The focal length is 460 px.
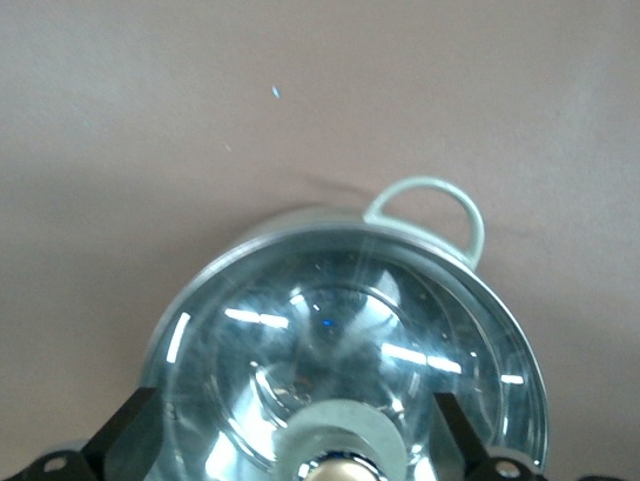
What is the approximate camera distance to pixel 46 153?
383 mm

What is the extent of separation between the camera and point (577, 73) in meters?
0.365

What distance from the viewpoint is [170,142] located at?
14.92 inches

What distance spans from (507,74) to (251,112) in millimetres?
210

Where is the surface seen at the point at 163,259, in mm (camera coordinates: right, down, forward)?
(-134, 16, 390)

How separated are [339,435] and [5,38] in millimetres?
403

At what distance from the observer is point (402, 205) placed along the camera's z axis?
14.92 inches

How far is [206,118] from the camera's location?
0.376m

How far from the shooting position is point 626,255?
14.97 inches

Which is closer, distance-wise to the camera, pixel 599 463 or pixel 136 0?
pixel 136 0

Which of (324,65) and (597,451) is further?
(597,451)

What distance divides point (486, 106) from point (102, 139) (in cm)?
31.8

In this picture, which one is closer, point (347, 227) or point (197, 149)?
point (347, 227)

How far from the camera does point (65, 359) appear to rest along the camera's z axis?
0.402m

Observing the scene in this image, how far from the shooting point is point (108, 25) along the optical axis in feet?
1.214

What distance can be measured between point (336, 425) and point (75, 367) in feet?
0.947

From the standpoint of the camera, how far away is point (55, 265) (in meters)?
0.393

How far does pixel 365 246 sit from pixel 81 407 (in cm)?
31.9

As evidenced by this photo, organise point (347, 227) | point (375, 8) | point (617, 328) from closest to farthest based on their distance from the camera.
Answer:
point (347, 227) < point (375, 8) < point (617, 328)

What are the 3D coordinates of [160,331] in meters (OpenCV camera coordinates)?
(-0.090, 0.051, 0.257)

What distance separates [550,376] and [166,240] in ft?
1.160

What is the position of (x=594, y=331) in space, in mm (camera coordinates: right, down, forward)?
(238, 78, 388)

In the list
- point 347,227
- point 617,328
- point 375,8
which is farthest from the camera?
point 617,328
